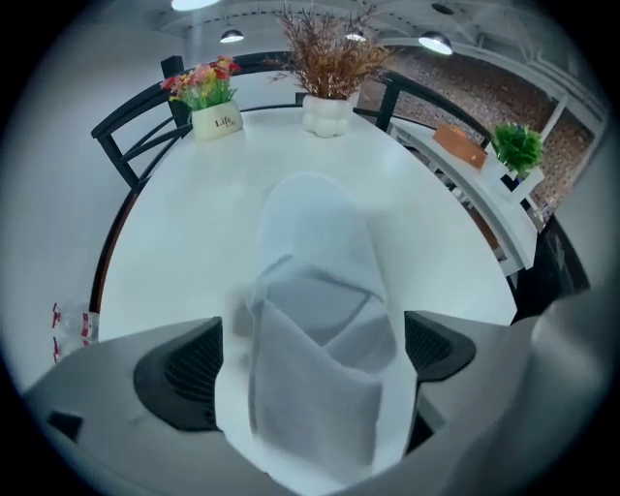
Out of the slipper and the spot at pixel (225, 172), which one is the farther away? Format: JSON -> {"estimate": "spot at pixel (225, 172)"}
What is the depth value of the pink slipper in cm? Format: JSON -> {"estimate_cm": null}
